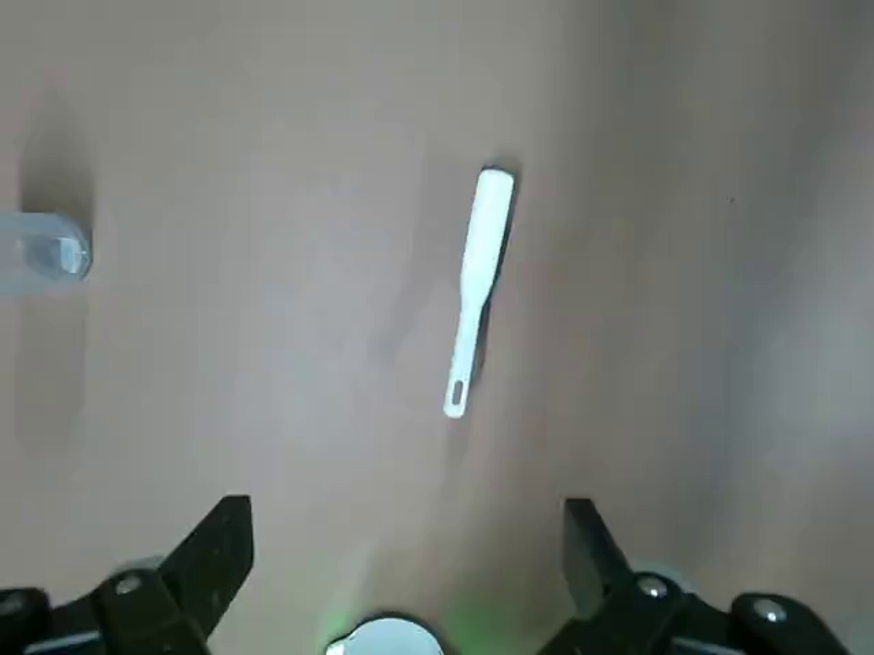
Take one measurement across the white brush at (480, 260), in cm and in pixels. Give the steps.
Actual size ≈ 27.6 cm
Opposite edges: (449, 417), (499, 169)
Size in pixels = √((499 − 449)² + (417 − 169)²) = 253 px
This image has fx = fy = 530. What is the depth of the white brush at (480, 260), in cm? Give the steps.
Depth = focal length × actual size / size in pixels = 530 × 27.6 / 253 = 57.8 cm
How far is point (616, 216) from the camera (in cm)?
62.5
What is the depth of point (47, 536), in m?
0.721
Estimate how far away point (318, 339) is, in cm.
66.0
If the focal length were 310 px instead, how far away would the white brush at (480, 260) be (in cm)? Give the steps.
Depth = focal length × actual size / size in pixels = 310 × 27.6 / 253 = 33.8 cm
